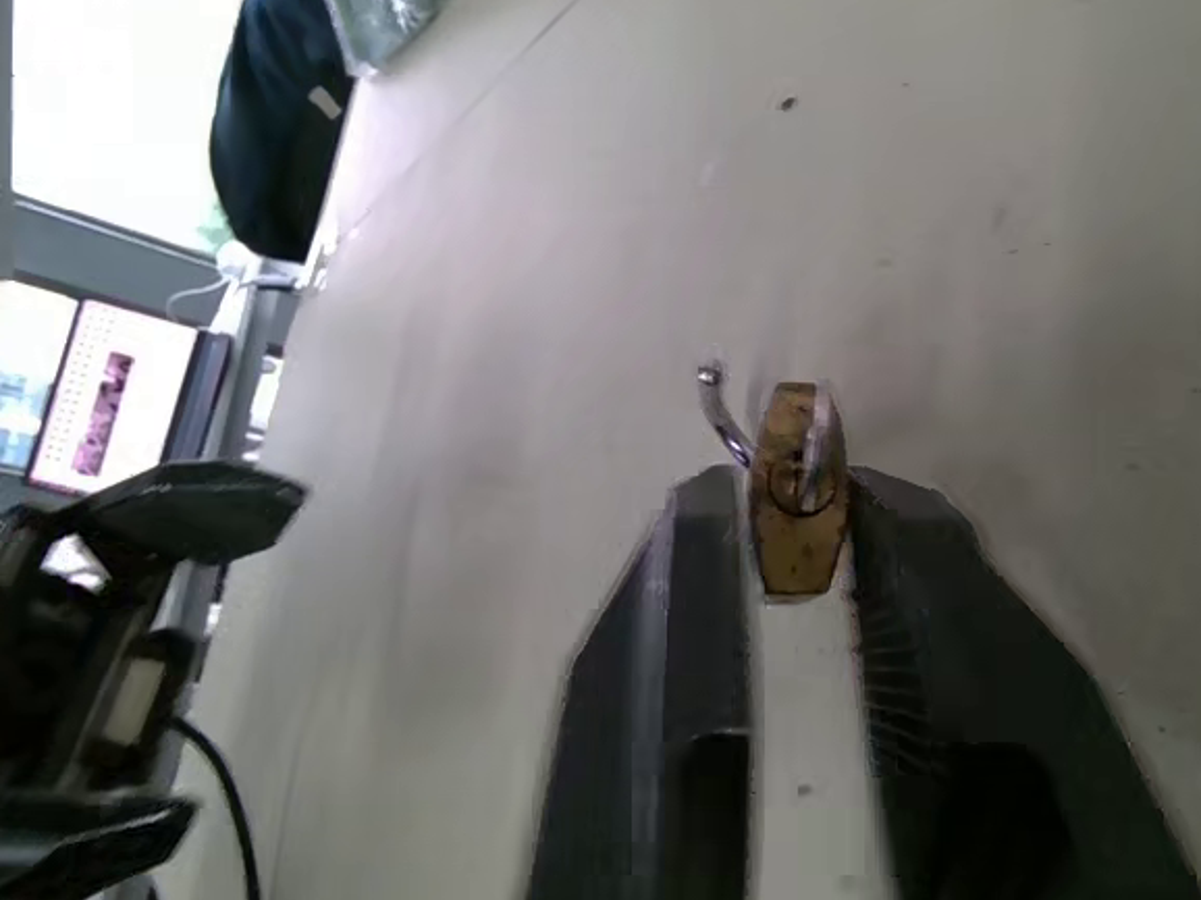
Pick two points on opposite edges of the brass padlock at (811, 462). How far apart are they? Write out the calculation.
Real span ~ 1.2 cm
Edge pixels: (749, 484), (845, 451)
Apparent span = sqrt((845 - 749)**2 + (484 - 451)**2) = 102 px
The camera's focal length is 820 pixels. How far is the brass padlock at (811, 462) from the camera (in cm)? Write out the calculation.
Distance = focal length * real span / apparent span = 820 * 1.2 / 102 = 9.6 cm
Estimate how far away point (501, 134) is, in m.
0.32
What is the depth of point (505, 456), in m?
0.24
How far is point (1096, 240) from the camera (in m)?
0.11
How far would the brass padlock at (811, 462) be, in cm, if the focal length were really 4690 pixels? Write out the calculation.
Distance = focal length * real span / apparent span = 4690 * 1.2 / 102 = 55.2 cm
